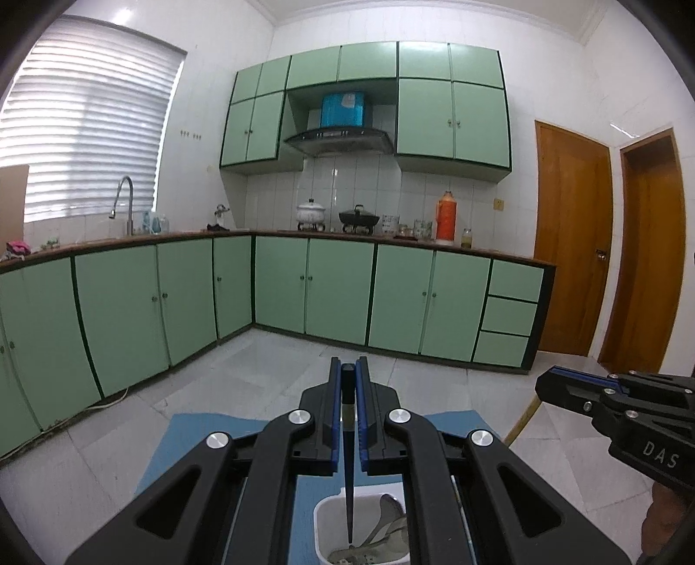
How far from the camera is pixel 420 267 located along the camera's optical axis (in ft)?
5.145

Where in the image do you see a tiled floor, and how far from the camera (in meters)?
(243, 373), 1.413 meters

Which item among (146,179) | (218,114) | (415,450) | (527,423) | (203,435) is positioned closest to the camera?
(415,450)

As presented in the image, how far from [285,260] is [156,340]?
1035 millimetres

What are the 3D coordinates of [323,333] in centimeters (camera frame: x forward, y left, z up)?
(187.9, 17.2, -26.1)

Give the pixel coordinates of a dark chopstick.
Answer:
(349, 460)

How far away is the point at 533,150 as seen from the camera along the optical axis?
154.7 centimetres

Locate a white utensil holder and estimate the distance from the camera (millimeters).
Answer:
(323, 522), 148 millimeters

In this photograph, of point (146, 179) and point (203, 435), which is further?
point (146, 179)

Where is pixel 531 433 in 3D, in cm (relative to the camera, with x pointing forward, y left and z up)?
(94.9, -90.4, -67.6)

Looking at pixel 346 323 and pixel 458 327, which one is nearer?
pixel 458 327

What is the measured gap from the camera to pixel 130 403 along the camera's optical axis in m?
0.913

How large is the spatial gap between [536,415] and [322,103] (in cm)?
276.6

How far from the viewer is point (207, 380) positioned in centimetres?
127.6

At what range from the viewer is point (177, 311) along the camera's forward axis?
4.147 feet

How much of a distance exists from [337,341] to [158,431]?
131.0cm

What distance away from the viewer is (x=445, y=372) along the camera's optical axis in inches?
62.02

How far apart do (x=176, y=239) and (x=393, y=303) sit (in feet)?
4.412

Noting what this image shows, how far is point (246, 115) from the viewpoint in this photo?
1.770 meters

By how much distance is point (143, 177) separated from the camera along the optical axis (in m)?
1.290
